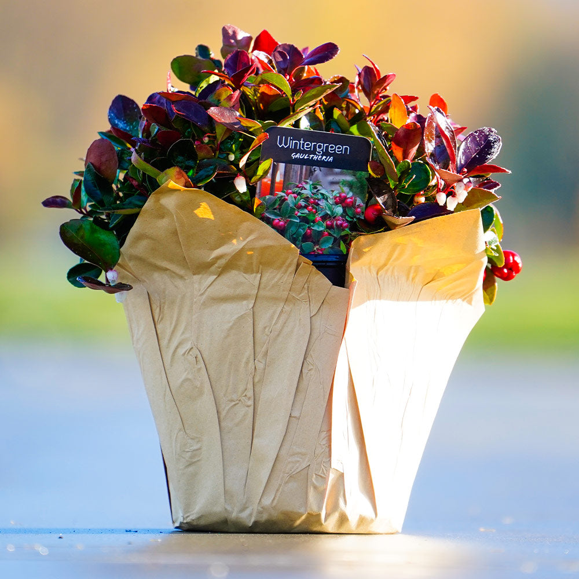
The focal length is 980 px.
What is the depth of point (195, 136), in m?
0.48
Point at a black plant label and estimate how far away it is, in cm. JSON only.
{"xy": [317, 149], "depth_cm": 48.2}
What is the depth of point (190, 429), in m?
0.49
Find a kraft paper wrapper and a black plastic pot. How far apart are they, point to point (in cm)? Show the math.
Kraft paper wrapper: at (285, 362), depth ≈ 48.2 cm
Black plastic pot: at (330, 266), depth ≈ 49.0 cm
Offset in the image plane ≈ 5.2 cm
Depth offset = 49.0 − 48.2 = 0.8 cm
Total distance = √(offset in the image plane² + depth offset²) = √(5.2² + 0.8²) = 5.3 cm
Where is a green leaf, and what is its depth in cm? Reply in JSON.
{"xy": [379, 149], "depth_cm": 47.8}
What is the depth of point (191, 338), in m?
0.49
